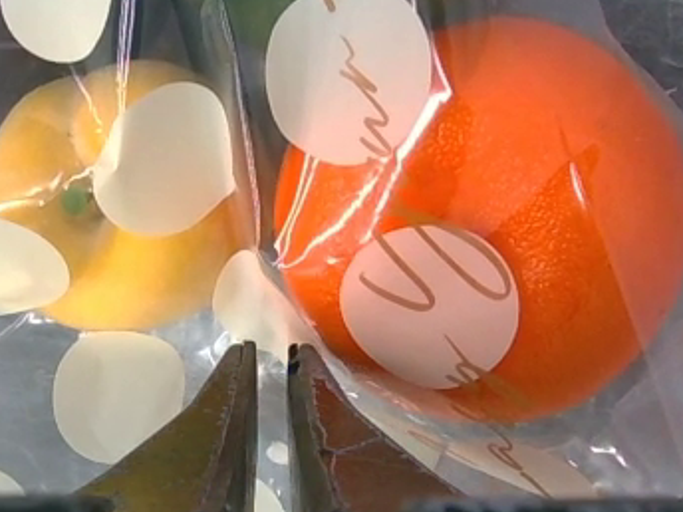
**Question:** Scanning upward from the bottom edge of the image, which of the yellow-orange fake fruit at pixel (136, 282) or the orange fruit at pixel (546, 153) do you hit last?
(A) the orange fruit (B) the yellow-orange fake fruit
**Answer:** (A) the orange fruit

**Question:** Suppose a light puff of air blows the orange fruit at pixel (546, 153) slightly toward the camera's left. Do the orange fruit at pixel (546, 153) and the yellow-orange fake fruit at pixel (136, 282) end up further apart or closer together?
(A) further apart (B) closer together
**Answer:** (B) closer together

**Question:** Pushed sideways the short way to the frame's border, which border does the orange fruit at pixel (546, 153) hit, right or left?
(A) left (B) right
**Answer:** (B) right

